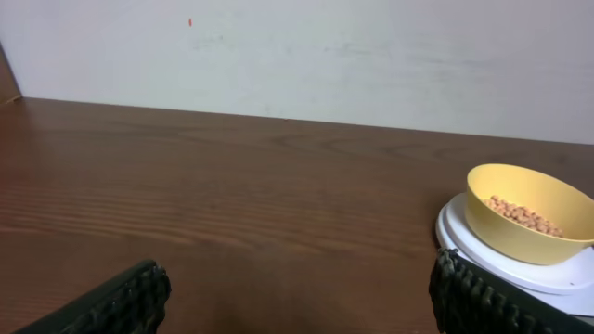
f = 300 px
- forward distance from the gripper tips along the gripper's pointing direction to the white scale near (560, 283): 4.8in
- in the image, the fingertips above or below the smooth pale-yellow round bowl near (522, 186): below
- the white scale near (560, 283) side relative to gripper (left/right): right
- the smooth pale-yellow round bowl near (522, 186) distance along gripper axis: 8.8in
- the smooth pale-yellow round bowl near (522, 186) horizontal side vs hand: right
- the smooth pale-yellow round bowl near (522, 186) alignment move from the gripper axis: right 9.9in / down 3.7in
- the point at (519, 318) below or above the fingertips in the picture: below
